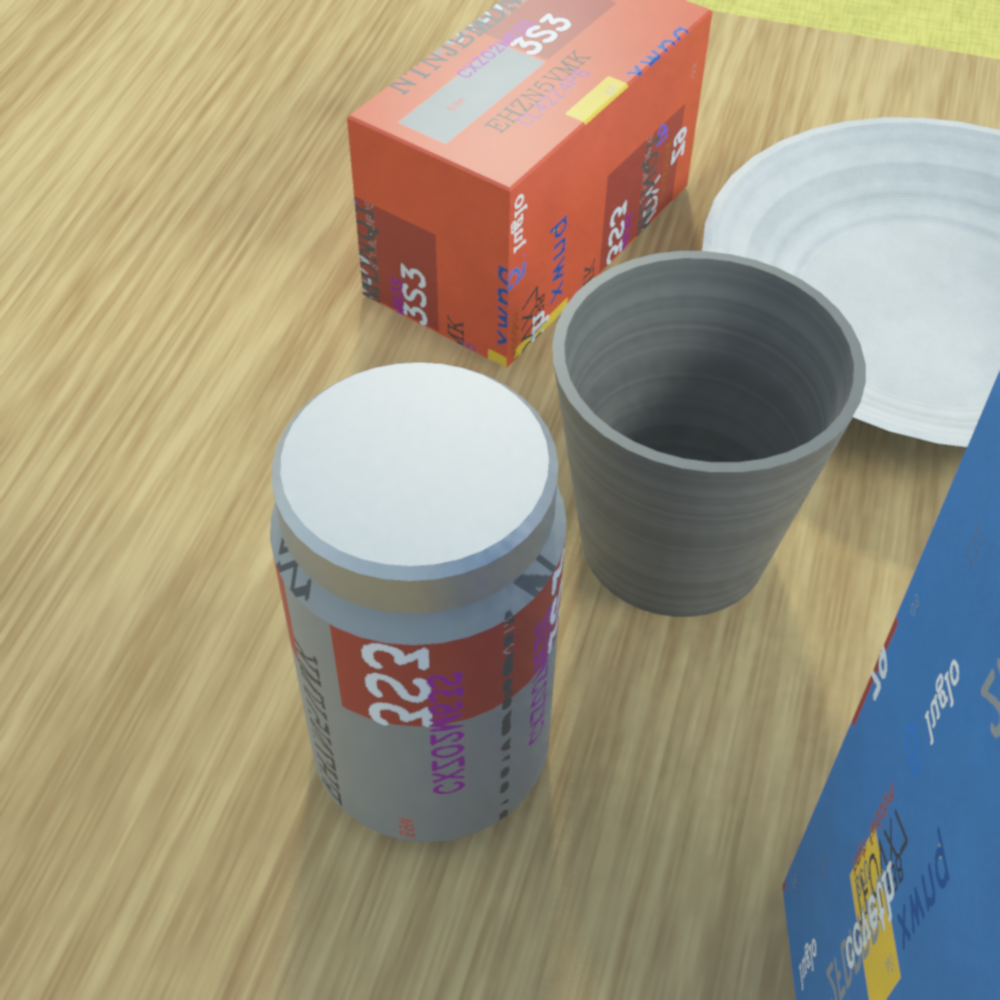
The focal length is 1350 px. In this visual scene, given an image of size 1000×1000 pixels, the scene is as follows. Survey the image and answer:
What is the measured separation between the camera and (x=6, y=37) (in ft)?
1.85

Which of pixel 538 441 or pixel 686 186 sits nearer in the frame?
pixel 538 441

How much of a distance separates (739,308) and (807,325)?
21mm

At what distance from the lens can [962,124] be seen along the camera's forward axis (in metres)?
0.49

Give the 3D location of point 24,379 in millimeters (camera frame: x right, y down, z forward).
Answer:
(-155, -39, 440)

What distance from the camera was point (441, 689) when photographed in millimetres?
279

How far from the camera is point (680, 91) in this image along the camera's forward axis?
45.9 centimetres

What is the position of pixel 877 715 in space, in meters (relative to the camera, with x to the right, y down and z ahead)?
(0.070, 0.040, 0.252)

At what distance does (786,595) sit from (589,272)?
0.461 ft

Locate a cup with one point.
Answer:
[699, 397]

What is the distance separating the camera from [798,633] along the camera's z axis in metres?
0.38

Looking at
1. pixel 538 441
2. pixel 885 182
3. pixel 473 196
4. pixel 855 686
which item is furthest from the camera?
pixel 885 182

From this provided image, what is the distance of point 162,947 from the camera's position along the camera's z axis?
32.2 centimetres

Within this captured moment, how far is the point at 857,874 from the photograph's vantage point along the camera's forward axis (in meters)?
0.26

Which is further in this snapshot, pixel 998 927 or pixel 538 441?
pixel 538 441

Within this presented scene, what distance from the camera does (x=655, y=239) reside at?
488mm

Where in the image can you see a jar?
(421, 593)

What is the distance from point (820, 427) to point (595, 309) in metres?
0.07

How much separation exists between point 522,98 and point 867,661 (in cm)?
19.8
